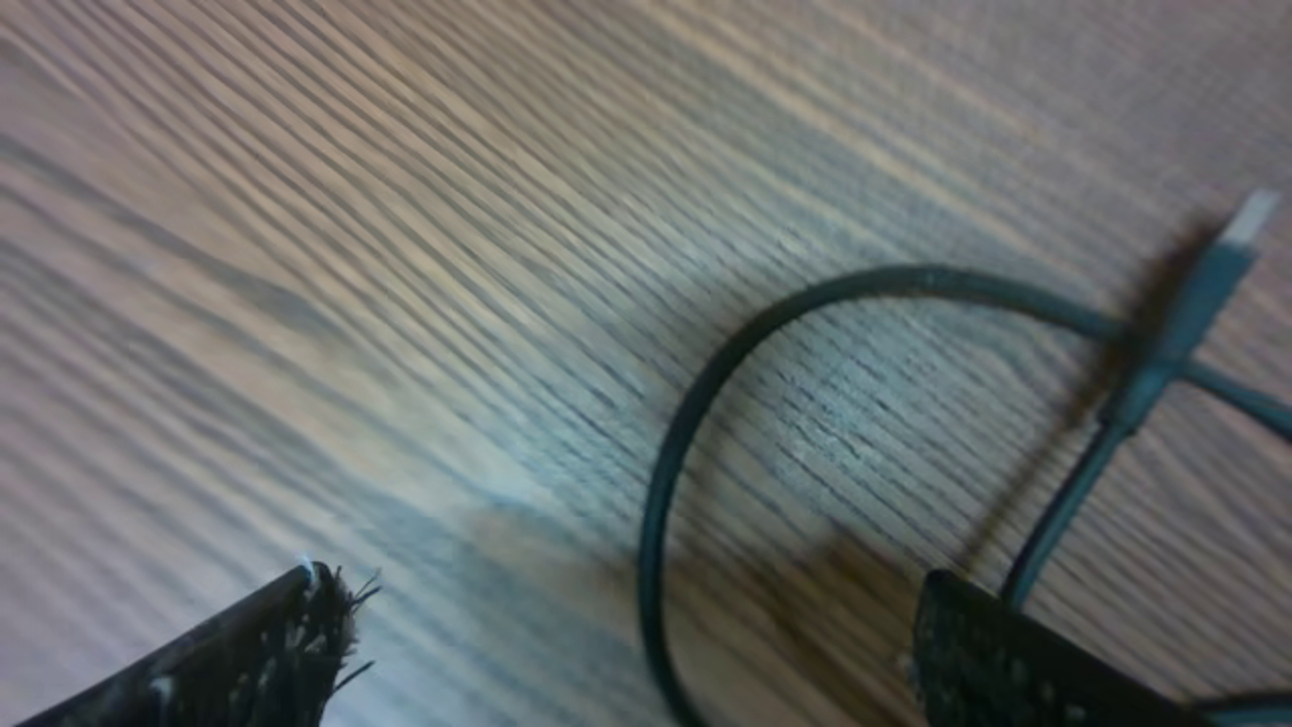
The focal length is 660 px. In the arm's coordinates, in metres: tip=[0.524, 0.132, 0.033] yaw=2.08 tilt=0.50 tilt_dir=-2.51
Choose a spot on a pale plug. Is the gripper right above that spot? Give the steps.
Pale plug: pixel (1236, 219)
Where the gripper would land: (654, 540)
Error right in the image ~ 0.119 m
Error up in the image ~ 0.067 m
Image right, in the arm's axes = (cos(yaw), sin(yaw)) = (cos(2.08), sin(2.08)) = (-0.487, 0.873)
Image up, in the arm's axes = (-sin(yaw), cos(yaw)) = (-0.873, -0.487)
Move = error right * image right + error up * image up = 0.119 * (-0.487, 0.873) + 0.067 * (-0.873, -0.487) = (-0.116, 0.071) m
New position = tip + move = (0.524, 0.132) + (-0.116, 0.071) = (0.408, 0.203) m
Length of the move = sqrt((-0.116)**2 + 0.071**2) = 0.136 m
Lined up (within 0.02 m)? 0.136 >= 0.02, so no
